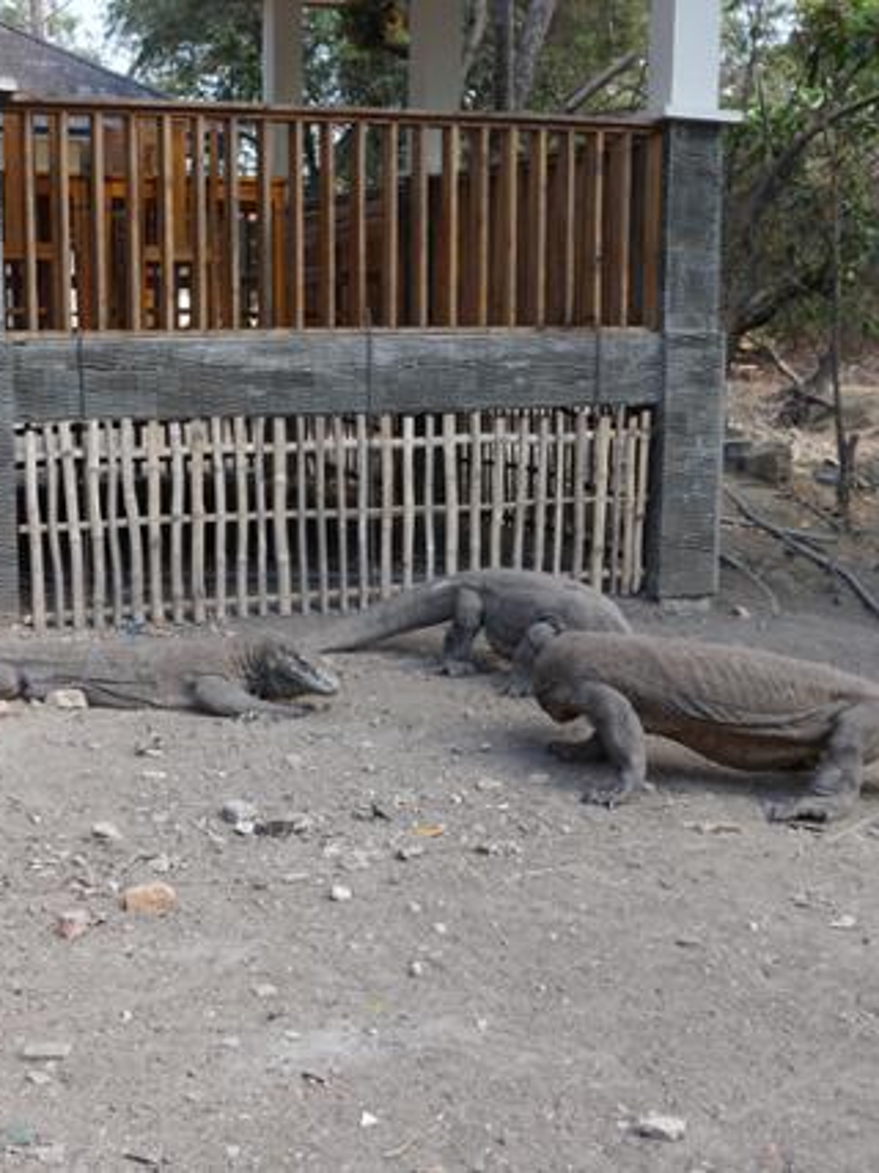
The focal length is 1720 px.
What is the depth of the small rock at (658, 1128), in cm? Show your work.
Edge pixels: (630, 1123), (687, 1130)
Real size ≈ 13.4 cm
Size in pixels = √((687 - 630)² + (1130 - 1123)²) = 57 px
Distance = focal length · real size / size in pixels = 1720 · 13.4 / 57 = 404.4 cm
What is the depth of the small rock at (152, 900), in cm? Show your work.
Edge pixels: (120, 898), (177, 898)
Real size ≈ 17.7 cm
Size in pixels = 177 - 120 = 57 px
Distance = focal length · real size / size in pixels = 1720 · 17.7 / 57 = 534.1 cm
